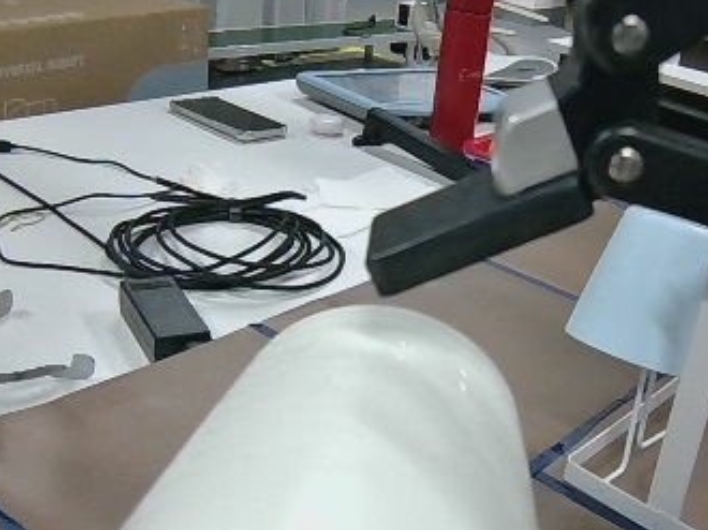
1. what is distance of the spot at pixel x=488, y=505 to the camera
Its depth is about 0.146 m.
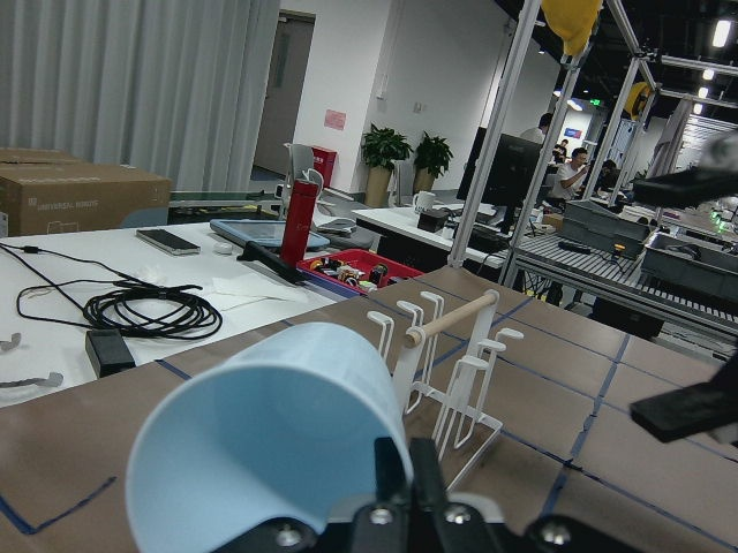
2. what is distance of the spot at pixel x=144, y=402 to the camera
Its depth is about 0.589 m.
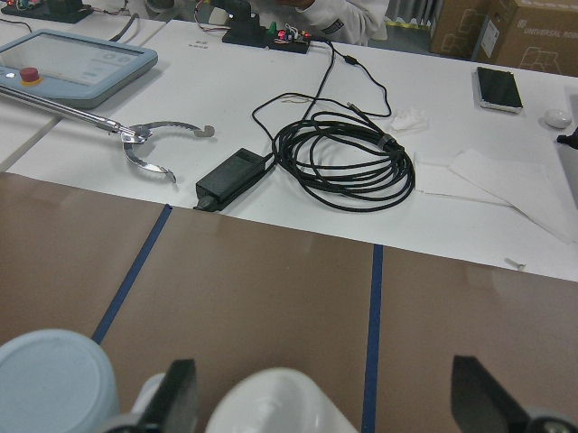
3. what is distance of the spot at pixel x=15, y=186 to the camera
Its depth is about 0.485 m.
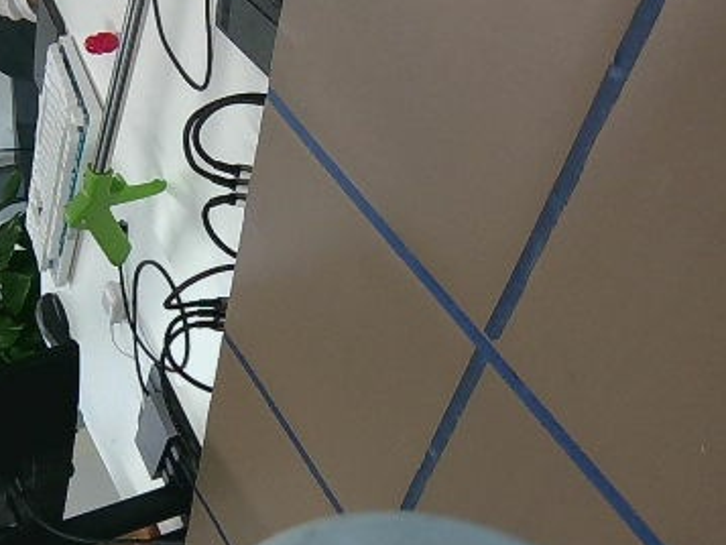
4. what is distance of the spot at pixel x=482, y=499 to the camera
Its depth is about 0.538 m.
